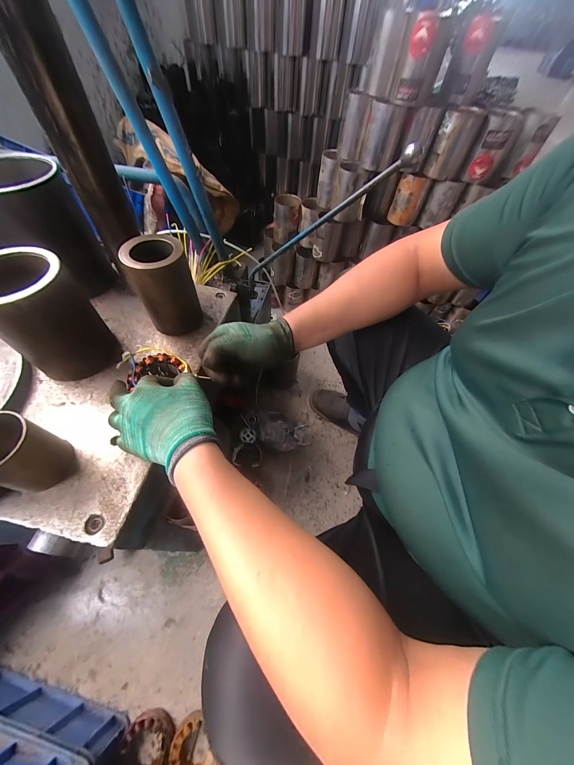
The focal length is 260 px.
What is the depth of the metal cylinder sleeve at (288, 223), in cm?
95.2
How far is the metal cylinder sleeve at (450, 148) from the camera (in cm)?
70.5
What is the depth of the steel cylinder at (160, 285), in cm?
44.0
